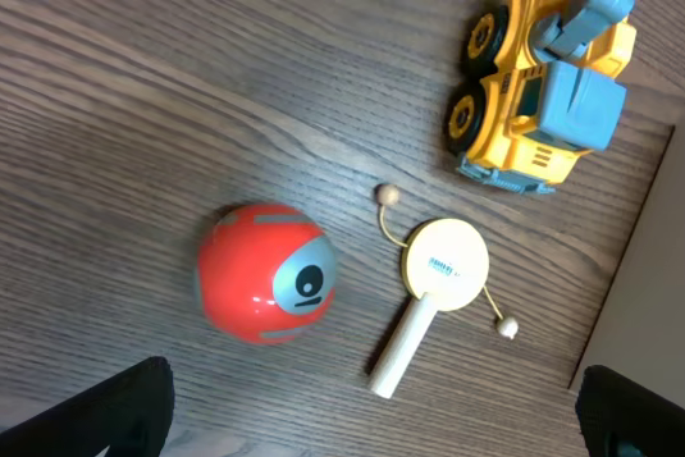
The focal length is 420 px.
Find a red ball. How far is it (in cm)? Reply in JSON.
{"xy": [266, 261], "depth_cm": 15.3}
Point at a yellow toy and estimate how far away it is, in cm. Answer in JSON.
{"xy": [534, 115], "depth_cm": 17.6}
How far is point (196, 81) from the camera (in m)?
0.191
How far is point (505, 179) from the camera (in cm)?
21.6
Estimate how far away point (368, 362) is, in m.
0.231
